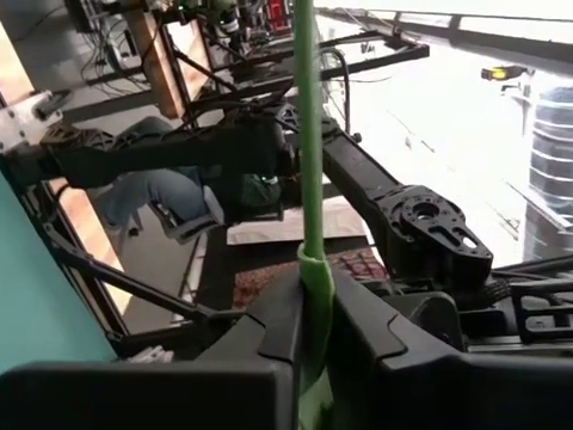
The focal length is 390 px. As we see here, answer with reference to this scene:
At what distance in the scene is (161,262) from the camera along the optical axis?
9.857 ft

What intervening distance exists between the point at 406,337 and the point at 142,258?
283.5 cm

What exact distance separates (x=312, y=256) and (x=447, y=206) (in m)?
0.220

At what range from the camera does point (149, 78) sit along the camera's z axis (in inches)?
56.53

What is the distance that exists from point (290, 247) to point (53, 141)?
324.0 centimetres

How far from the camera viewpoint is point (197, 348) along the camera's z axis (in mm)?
709

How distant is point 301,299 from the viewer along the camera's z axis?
82 millimetres

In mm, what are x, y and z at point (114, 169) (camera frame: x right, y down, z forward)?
(-233, -62, 515)

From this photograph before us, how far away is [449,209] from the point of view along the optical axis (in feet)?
0.911

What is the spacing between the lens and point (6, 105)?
56.0cm

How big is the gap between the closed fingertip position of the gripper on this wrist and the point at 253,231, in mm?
3796

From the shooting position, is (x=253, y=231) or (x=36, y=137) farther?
(x=253, y=231)

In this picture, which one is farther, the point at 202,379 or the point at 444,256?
the point at 444,256

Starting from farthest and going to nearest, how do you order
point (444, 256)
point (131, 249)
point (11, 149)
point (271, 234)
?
point (271, 234) → point (131, 249) → point (11, 149) → point (444, 256)

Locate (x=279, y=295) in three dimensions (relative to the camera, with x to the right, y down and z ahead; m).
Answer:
(-0.001, 0.017, 0.082)

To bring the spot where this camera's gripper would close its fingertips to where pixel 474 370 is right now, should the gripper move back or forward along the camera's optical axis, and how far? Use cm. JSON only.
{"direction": "back", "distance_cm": 7.2}

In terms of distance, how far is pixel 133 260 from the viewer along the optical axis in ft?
8.373

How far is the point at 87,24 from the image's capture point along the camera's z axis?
211.0cm

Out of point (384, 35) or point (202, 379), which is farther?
point (384, 35)

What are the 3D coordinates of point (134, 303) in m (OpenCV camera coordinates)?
(-0.323, 0.189, 0.808)

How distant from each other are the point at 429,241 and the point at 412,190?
63 millimetres

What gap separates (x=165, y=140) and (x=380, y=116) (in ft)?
16.605

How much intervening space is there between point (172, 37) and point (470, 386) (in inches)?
68.82

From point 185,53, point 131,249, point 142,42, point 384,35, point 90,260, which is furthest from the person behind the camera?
point 131,249

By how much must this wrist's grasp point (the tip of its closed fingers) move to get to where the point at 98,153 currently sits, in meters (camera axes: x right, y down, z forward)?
(-0.256, -0.101, 0.394)

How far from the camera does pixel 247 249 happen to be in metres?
3.831

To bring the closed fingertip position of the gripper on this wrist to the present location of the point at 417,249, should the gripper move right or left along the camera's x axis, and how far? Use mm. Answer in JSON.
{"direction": "right", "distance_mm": 81}
